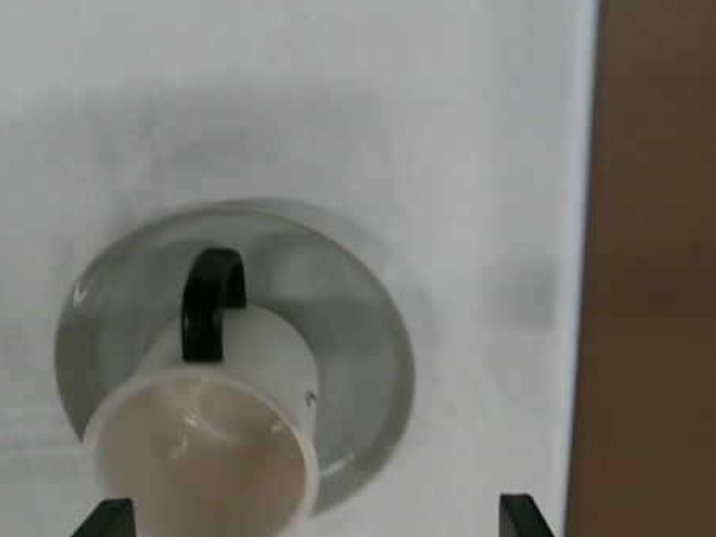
Which side of the fingers is the mug at column 200, row 438 on, and how far over? Use centimetres. Use a full sentence.
Answer: For the fingers to line up with the mug at column 200, row 438, the hand should shift 7.0 centimeters left.
Which side of the fingers is the gray plate at column 299, row 275 on, and how far over? Use centimetres. Use a full sentence.
Answer: For the fingers to line up with the gray plate at column 299, row 275, the hand should shift 1.6 centimeters left.
In this wrist-cam shot, should you move up or down to point straight at the gray plate at column 299, row 275? Use a full sentence.
Answer: Seen from the hand camera, aiming at the gray plate at column 299, row 275 calls for a shift up.
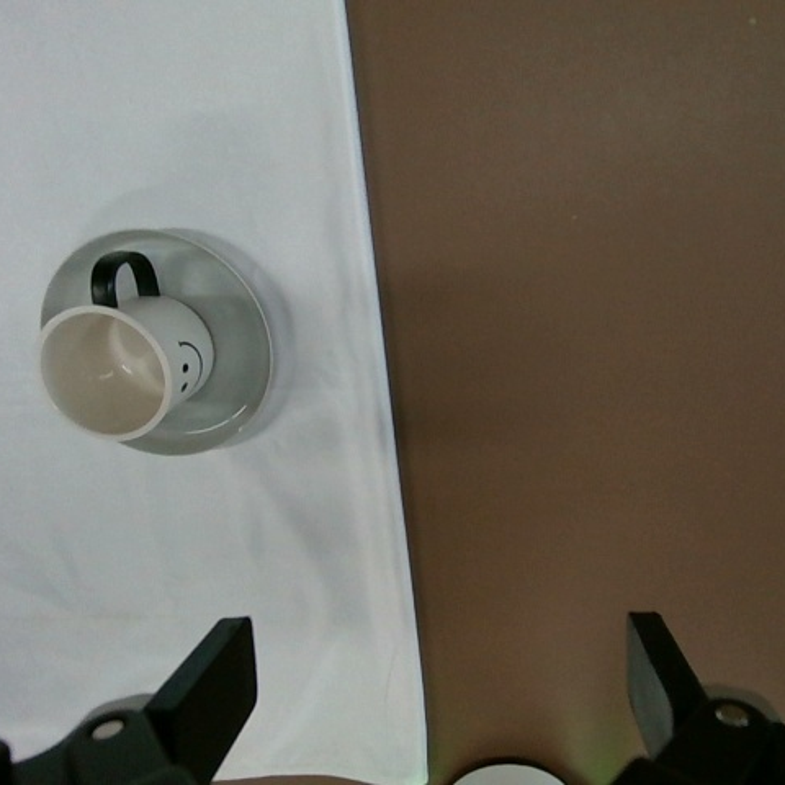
Which side of the fingers is the gray plate at column 193, row 273 on, and how far over? Use centimetres. Use a full sentence.
Answer: For the fingers to line up with the gray plate at column 193, row 273, the hand should shift 21.3 centimeters left.
In this wrist-cam shot, should you move up or down to point straight at the gray plate at column 193, row 273? Use a full sentence.
Answer: Seen from the hand camera, aiming at the gray plate at column 193, row 273 calls for a shift up.
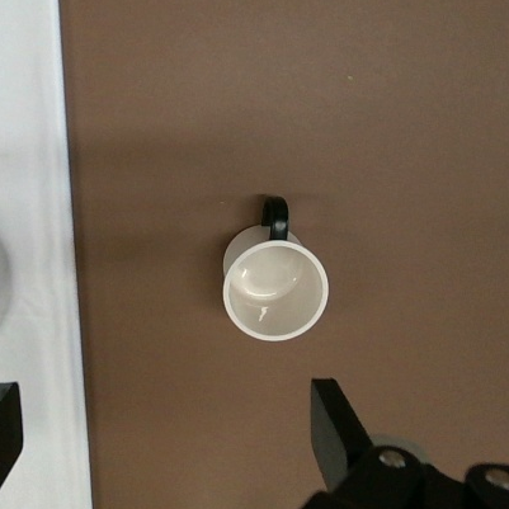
Which side of the fingers is the cup at column 276, row 281 on, and how far over? Use centimetres. Use a full sentence.
Answer: For the fingers to line up with the cup at column 276, row 281, the hand should shift 9.7 centimeters right.
